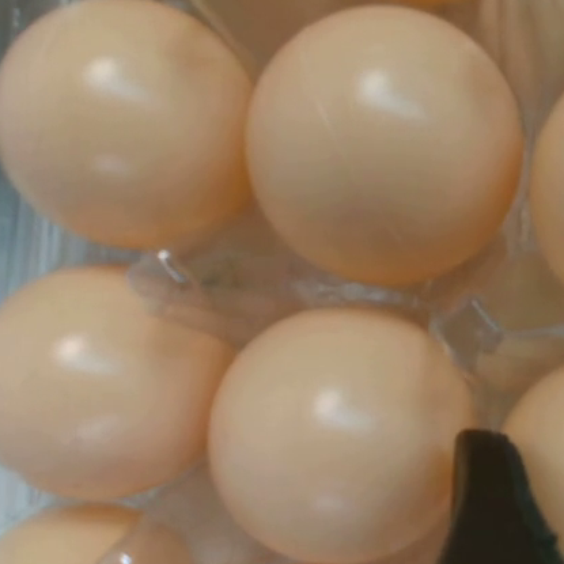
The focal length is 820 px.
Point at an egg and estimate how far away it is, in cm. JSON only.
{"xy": [89, 393], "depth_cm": 13.6}
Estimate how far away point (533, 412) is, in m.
0.129
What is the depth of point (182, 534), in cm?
15.2
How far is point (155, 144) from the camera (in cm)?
13.2
